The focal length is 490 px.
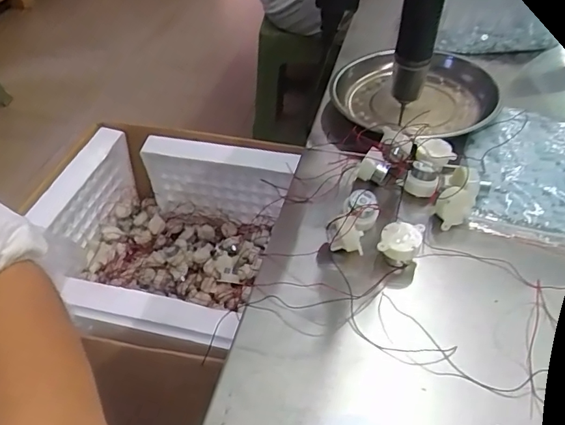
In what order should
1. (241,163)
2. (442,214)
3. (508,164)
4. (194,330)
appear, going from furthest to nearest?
(241,163), (194,330), (508,164), (442,214)

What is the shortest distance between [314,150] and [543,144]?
225mm

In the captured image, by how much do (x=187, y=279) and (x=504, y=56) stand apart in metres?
0.585

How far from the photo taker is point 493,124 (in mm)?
501

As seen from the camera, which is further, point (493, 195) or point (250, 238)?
point (250, 238)

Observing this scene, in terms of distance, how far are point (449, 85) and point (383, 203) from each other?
0.666 feet

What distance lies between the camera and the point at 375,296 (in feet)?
1.238

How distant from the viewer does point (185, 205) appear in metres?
0.922

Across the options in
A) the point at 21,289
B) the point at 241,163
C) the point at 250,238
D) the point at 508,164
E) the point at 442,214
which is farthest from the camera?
the point at 250,238

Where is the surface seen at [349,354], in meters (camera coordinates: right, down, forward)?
(0.048, 0.103, 0.351)

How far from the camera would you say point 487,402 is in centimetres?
32.1

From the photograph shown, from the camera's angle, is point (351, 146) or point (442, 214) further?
point (351, 146)

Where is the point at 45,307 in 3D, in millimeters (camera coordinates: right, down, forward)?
(-144, 58, 296)

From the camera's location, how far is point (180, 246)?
2.864ft

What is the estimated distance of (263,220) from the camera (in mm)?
888

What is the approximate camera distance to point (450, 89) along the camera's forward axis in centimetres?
58.4

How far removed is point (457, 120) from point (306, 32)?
2.380ft

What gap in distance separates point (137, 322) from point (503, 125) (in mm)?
467

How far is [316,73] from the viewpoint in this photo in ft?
4.069

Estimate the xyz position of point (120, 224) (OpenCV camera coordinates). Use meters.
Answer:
(-0.301, 0.022, 0.903)

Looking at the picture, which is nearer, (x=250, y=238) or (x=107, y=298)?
(x=107, y=298)

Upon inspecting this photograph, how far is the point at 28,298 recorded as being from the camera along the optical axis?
11.65 inches

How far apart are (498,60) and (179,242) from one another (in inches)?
22.95
